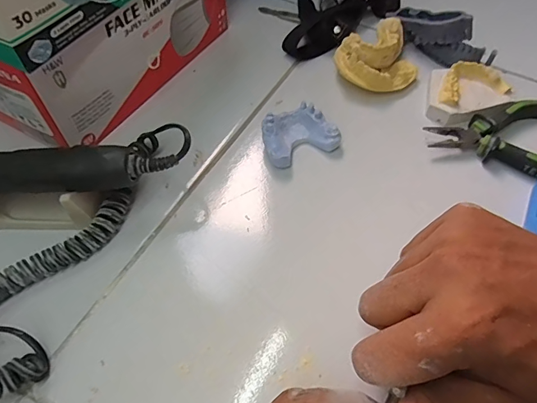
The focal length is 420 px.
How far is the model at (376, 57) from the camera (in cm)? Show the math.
Edges: (334, 62), (403, 37)
Real size: about 6.5 cm
Size in pixels = sqrt((403 - 334)^2 + (62 - 37)^2) = 73 px
Depth = focal length * real size / size in pixels = 420 * 6.5 / 73 = 37.4 cm
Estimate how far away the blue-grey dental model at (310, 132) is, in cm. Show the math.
Edges: (264, 152), (337, 127)
Real size: about 6.0 cm
Size in pixels = sqrt((337 - 264)^2 + (152 - 127)^2) = 77 px
Depth = focal length * real size / size in pixels = 420 * 6.0 / 77 = 32.7 cm
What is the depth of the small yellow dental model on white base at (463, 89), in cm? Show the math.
Edges: (428, 92), (512, 92)
Real size: about 7.1 cm
Size in pixels = 512 - 428 = 84 px
Depth = focal length * real size / size in pixels = 420 * 7.1 / 84 = 35.5 cm
